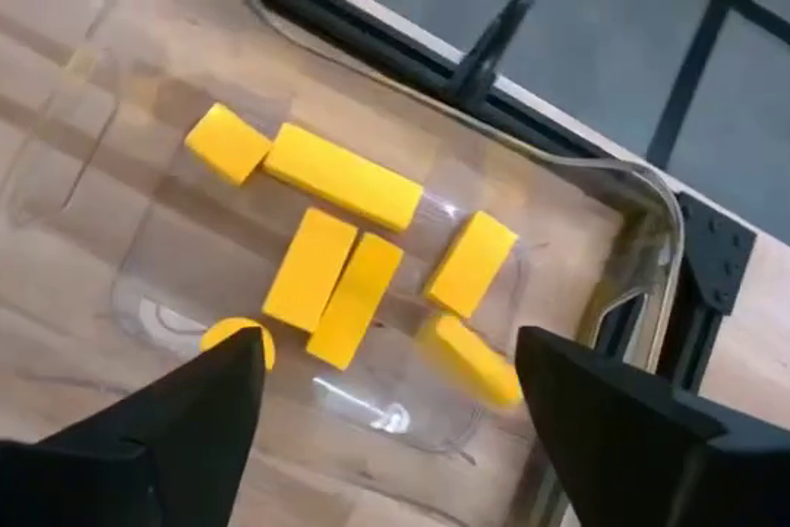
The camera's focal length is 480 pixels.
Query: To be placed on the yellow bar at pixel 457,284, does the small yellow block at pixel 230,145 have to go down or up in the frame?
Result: Down
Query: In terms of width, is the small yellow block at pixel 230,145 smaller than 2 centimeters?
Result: No
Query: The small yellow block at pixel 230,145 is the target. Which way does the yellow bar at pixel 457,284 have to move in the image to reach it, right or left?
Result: Left
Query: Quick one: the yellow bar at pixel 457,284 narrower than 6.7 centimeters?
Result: Yes
